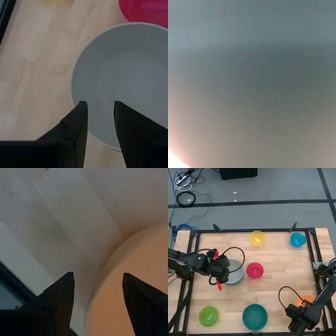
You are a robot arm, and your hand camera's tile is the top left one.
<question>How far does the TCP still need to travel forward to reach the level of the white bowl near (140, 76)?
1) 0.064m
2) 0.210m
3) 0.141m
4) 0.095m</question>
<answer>3)</answer>
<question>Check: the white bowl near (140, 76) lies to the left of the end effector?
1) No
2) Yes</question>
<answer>1)</answer>
